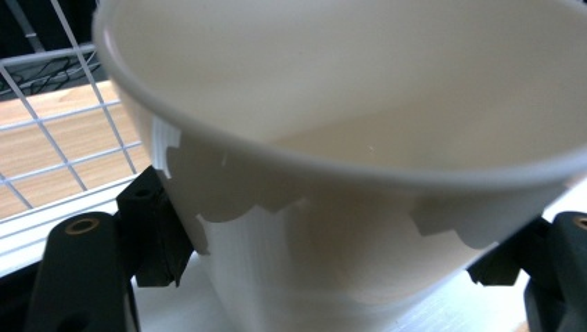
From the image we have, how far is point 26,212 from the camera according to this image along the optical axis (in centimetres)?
15.7

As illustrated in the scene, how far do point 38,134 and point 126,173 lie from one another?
80 millimetres

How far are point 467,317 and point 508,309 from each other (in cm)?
2.0

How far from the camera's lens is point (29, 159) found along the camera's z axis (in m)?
0.19

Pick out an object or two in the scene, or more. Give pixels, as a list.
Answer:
- white paper cup [346, 172]

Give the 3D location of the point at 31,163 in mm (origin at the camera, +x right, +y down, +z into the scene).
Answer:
(-164, -1, 186)

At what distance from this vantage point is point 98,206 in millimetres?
161

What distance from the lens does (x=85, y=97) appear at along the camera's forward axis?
0.782 ft

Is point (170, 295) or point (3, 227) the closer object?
point (170, 295)

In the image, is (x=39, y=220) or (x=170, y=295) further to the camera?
(x=39, y=220)

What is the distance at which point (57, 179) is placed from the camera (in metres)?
0.17

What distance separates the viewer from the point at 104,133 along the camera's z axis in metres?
0.21

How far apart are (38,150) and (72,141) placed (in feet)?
0.06

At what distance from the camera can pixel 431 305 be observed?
0.433ft

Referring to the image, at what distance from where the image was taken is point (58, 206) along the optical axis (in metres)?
0.16

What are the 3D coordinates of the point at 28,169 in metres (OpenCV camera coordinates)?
(-0.162, 0.002, 0.182)

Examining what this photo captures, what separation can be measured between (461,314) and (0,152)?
0.28m
